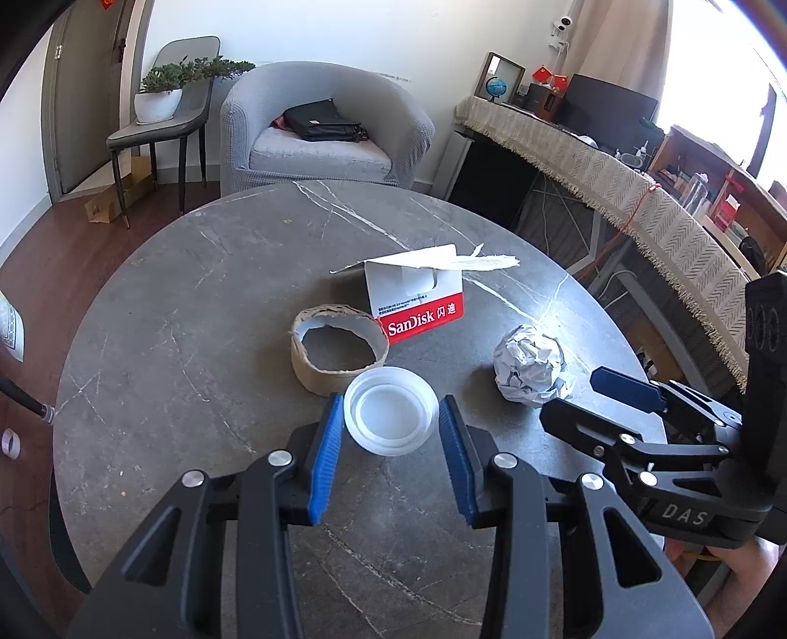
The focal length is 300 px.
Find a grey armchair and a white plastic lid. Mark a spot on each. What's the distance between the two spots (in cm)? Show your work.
Grey armchair: at (319, 159), depth ≈ 83.7 cm
White plastic lid: at (391, 418), depth ≈ 12.5 cm
Gap in the image plane ≈ 61.0 cm
Depth gap = 83.7 − 12.5 = 71.2 cm
Total distance = √(gap in the image plane² + depth gap²) = √(61.0² + 71.2²) = 93.8 cm
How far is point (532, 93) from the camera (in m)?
1.133
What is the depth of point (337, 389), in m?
0.137
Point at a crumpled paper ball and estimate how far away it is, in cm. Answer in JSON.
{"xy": [531, 365], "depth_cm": 15.0}
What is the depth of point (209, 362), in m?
0.135
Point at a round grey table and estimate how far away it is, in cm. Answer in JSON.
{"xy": [197, 305], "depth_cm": 15.5}
